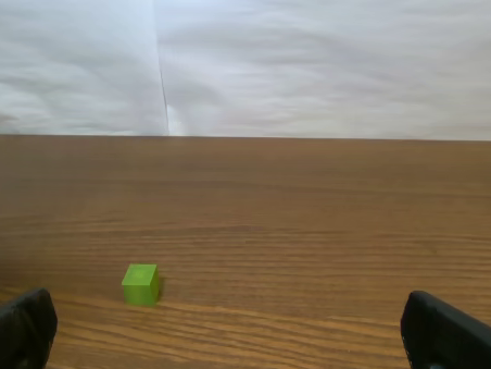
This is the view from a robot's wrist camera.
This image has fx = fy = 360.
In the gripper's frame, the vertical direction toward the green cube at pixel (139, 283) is down.
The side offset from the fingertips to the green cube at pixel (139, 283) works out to 82 millimeters left.
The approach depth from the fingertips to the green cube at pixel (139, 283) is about 172 millimeters.
